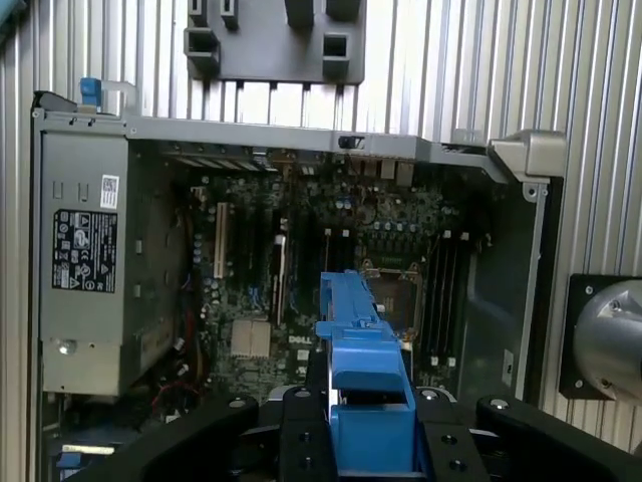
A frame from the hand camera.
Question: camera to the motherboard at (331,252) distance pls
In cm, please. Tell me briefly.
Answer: 46.3 centimeters, roughly.

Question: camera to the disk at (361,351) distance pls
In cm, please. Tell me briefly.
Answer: 11.7 centimeters, roughly.

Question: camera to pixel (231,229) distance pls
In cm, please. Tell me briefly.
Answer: 46.2 centimeters, roughly.

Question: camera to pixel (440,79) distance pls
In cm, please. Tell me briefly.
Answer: 47.1 centimeters, roughly.

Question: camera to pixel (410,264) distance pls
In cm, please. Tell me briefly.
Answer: 47.0 centimeters, roughly.

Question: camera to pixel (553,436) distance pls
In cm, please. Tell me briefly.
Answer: 9.6 centimeters, roughly.

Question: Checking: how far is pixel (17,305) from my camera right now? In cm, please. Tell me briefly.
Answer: Roughly 48.9 centimeters.

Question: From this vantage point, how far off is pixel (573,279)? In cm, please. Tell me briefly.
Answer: 49.7 centimeters, roughly.

